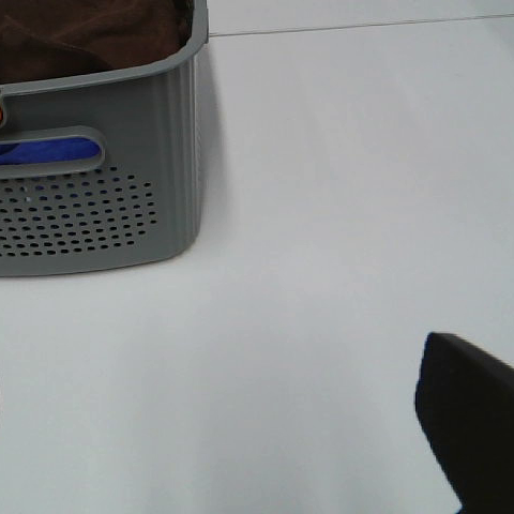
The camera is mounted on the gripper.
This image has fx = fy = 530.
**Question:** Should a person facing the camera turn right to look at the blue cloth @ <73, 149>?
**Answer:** yes

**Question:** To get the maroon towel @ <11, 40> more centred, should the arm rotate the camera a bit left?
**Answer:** yes

